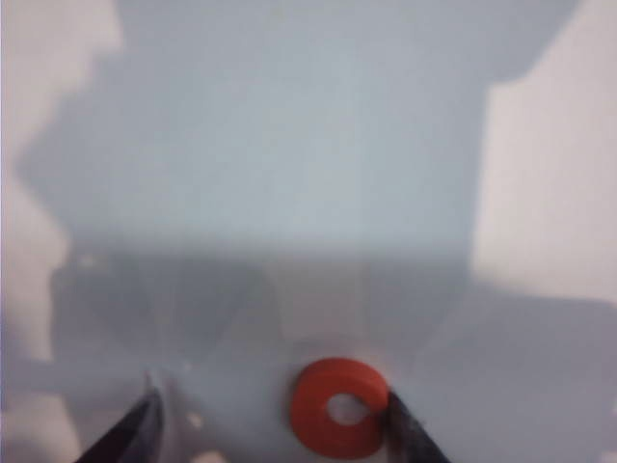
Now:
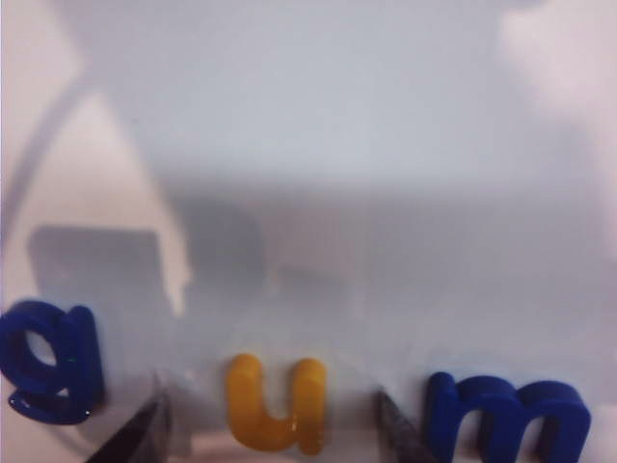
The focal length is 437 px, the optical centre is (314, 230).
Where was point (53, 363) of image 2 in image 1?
out of view
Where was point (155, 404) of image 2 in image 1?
on the gripper
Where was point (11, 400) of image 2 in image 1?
out of view
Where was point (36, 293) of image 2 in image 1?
out of view
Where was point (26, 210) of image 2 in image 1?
out of view
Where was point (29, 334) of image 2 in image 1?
out of view
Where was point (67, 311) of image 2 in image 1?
out of view
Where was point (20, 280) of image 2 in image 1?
out of view
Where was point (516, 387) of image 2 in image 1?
out of view
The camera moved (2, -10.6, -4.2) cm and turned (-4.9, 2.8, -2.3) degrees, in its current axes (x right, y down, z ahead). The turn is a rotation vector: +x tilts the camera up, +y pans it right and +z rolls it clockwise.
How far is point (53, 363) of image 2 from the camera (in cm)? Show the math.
In image 1: out of view, so can't triangulate
Depth ~ 10.5 cm
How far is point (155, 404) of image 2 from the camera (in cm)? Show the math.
In image 1: it moves with the camera, so can't triangulate
Depth ~ 9.6 cm
